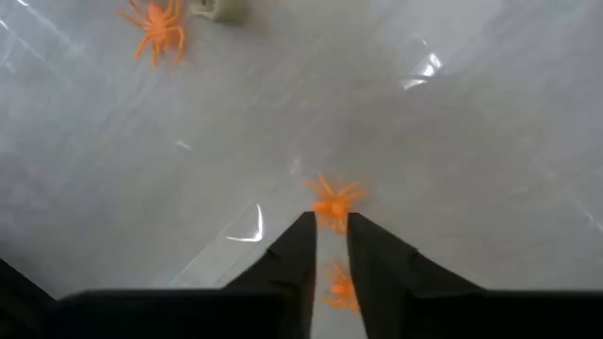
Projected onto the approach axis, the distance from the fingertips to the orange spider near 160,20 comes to 4.7 cm.
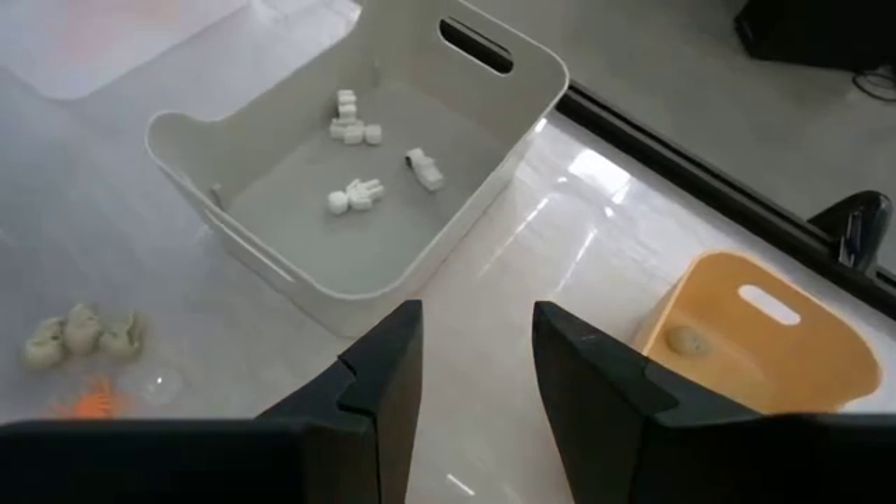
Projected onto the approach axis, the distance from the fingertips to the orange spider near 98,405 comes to 7.8 cm.
